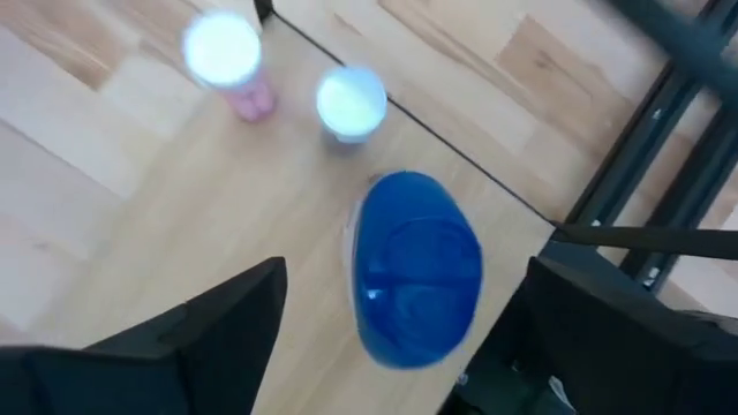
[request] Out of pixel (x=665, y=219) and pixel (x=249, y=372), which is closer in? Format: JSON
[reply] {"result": "pixel (x=249, y=372)"}
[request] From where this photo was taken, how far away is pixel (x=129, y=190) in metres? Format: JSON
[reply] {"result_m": 0.225}
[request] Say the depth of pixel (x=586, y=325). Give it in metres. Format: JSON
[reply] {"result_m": 0.081}
